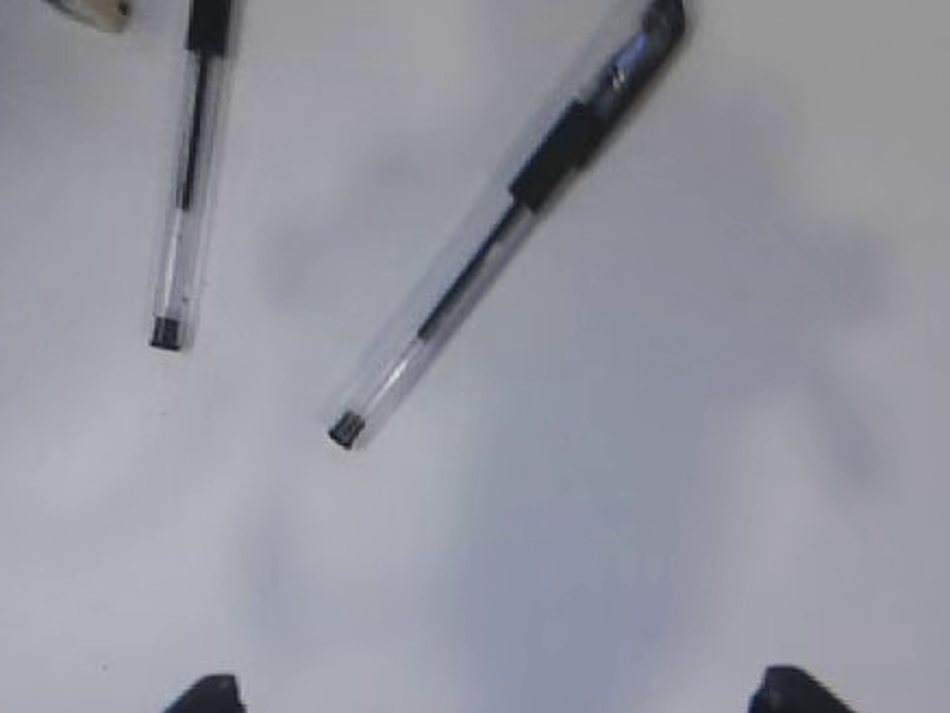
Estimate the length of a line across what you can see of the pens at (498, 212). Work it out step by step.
Physical size ≈ 1.8 cm
Edge pixels: (479, 198), (530, 236)
Size in pixels = √((530 - 479)² + (236 - 198)²) = 64 px
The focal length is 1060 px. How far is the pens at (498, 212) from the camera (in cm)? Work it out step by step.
Depth = focal length × physical size / size in pixels = 1060 × 1.8 / 64 = 29.8 cm
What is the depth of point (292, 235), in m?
0.304
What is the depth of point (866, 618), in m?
0.286
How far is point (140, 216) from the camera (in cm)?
30.9
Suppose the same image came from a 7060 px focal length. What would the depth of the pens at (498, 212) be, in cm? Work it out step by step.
Depth = focal length × physical size / size in pixels = 7060 × 1.8 / 64 = 198.6 cm
